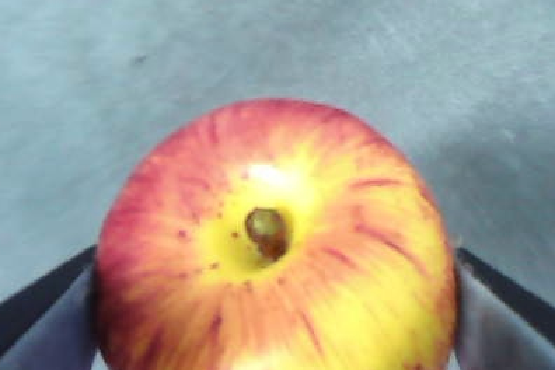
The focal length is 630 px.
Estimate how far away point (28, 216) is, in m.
0.297
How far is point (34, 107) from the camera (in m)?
0.305
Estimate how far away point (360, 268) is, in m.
0.101
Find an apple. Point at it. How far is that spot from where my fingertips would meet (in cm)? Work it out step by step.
Where the fingertips would meet: pixel (279, 262), depth ≈ 13.4 cm
Apple: pixel (276, 276), depth ≈ 10.1 cm
Forward = object depth − fingertip depth = 10.1 − 13.4 = -3.3 cm
Right of the fingertips ≈ 0.0 cm
Down from the fingertips ≈ -0.4 cm
Straight-line distance = √(forward² + right² + down²) = √((-3.3)² + 0.0² + (-0.4)²) = 3.3 cm
